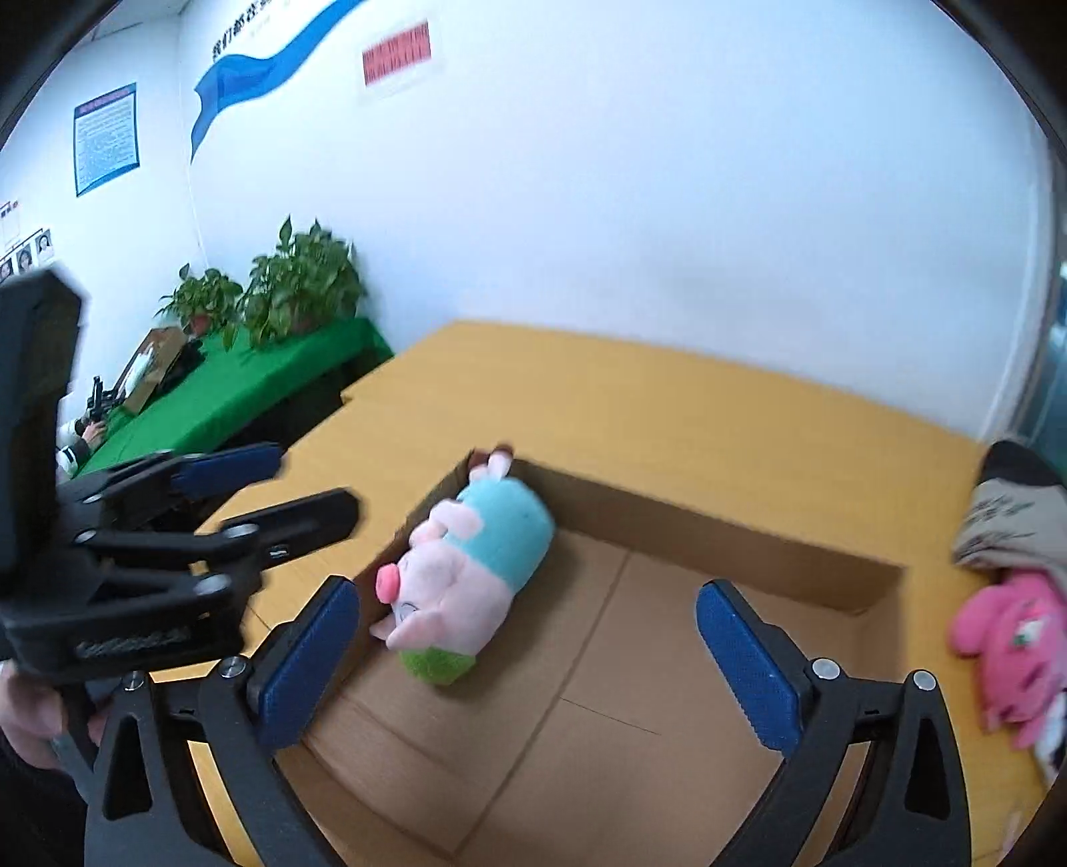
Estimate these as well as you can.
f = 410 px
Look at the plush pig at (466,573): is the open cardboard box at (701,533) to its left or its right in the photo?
right
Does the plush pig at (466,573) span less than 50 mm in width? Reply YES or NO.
NO.
